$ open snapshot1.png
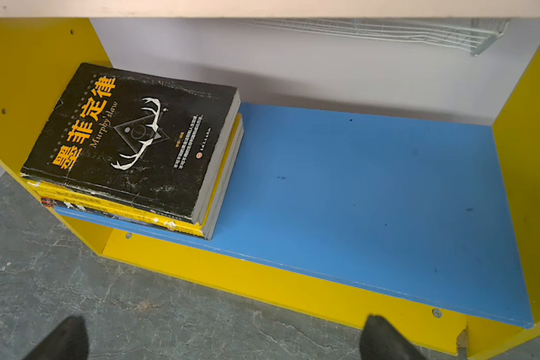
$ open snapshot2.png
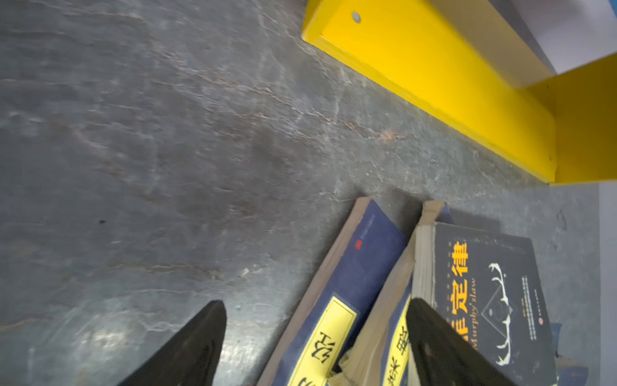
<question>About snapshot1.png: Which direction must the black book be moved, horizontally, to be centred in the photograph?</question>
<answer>right</answer>
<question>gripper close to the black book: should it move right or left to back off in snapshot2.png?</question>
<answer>left</answer>
